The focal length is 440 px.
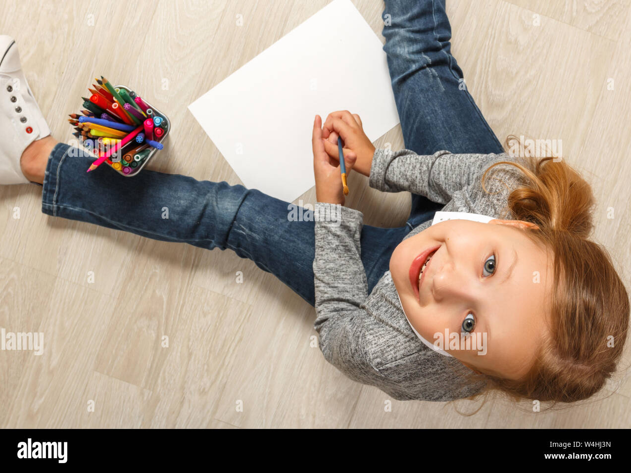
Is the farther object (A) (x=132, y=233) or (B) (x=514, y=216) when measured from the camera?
(A) (x=132, y=233)

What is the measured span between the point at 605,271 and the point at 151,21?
0.73m

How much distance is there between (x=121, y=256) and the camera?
0.72m

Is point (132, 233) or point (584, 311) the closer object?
point (584, 311)

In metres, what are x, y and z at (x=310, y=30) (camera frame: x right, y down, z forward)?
(-0.01, -0.33, 0.71)

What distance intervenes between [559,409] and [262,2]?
83cm

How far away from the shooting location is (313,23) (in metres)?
0.71

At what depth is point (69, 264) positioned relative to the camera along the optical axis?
0.72 metres

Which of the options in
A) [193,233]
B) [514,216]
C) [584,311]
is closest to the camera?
[584,311]

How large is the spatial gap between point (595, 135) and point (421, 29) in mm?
347

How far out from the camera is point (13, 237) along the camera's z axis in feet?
2.33

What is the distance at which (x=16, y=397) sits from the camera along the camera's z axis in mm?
715

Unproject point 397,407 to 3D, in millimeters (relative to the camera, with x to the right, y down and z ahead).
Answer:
(138, 288, 737)

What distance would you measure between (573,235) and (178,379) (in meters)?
0.61

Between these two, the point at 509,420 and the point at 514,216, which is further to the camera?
the point at 509,420

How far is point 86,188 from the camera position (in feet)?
2.16

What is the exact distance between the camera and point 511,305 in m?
0.41

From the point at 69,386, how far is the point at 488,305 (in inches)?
26.4

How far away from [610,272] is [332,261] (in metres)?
0.32

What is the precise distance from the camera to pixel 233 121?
27.8 inches

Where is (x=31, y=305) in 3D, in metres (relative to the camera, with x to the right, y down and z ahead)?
(-0.46, 0.11, 0.71)

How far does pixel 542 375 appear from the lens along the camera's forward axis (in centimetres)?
45

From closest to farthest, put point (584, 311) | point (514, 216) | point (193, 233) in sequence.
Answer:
point (584, 311)
point (514, 216)
point (193, 233)
